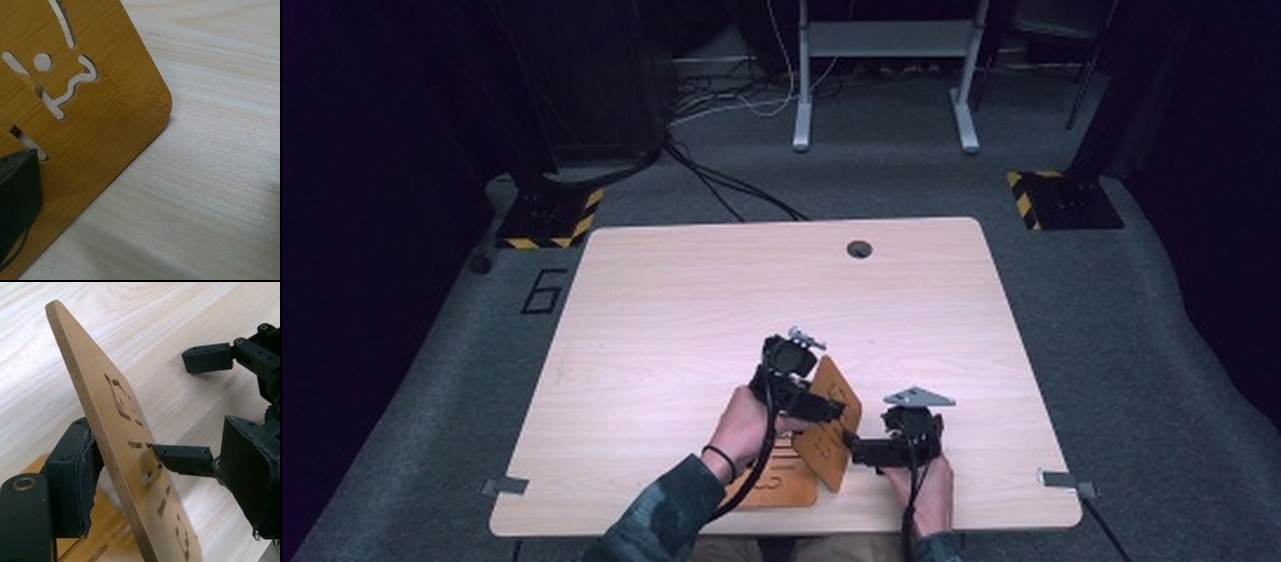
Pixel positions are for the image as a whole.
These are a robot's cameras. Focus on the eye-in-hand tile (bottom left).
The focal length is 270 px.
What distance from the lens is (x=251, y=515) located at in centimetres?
8.2

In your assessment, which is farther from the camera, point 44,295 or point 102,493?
point 44,295

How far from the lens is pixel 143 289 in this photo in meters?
0.265

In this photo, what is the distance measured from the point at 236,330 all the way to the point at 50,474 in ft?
0.875

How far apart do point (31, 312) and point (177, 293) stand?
142 millimetres

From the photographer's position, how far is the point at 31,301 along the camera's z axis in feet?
0.753

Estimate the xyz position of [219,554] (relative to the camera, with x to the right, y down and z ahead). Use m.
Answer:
(0.062, 0.104, 0.211)

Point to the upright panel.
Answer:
(124,436)

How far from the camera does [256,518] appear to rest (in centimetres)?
7.9

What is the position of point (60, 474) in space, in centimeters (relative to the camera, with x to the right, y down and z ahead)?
(-2.2, 1.4, 7.4)

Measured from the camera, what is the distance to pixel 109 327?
0.242 m

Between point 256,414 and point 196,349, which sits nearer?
point 196,349

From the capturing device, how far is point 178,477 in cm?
22.0

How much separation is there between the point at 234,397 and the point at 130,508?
19.5 centimetres

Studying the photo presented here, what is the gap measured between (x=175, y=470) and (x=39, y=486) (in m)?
0.126

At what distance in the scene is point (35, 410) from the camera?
0.205 m

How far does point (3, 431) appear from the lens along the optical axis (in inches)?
7.68

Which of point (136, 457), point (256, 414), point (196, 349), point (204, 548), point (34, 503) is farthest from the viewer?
point (256, 414)
